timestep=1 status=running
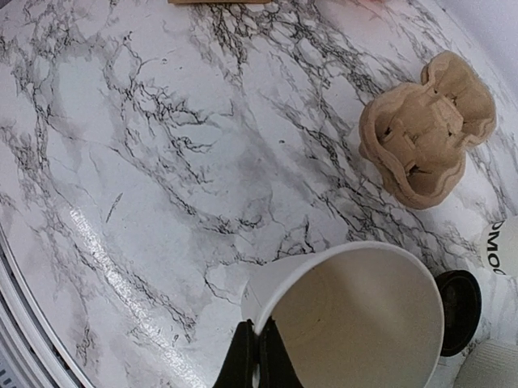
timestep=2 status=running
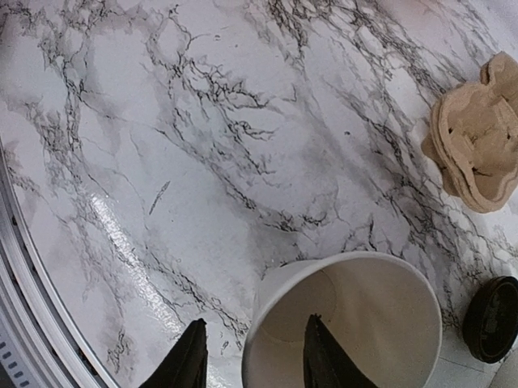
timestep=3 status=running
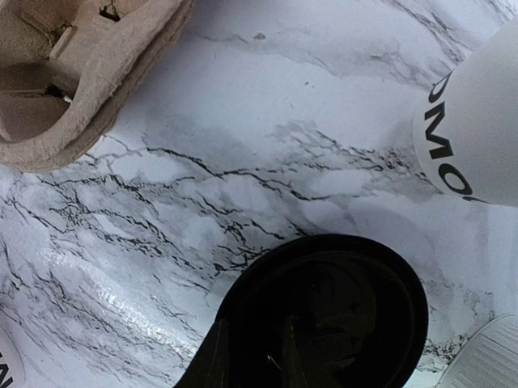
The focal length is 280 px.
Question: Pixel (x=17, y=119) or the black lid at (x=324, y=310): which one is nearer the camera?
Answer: pixel (x=17, y=119)

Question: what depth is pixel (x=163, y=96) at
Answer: roughly 12.2 cm

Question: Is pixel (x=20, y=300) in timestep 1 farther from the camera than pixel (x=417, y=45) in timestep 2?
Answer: no

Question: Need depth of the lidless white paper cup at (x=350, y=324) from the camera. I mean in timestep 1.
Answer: roughly 13.8 cm

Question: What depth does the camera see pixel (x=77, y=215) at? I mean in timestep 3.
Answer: roughly 11.9 cm

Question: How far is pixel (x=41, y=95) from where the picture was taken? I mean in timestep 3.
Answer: roughly 9.6 cm

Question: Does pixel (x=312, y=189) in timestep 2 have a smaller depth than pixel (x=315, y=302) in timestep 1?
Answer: no

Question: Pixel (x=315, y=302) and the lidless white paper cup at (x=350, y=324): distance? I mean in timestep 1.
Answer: roughly 3.5 cm

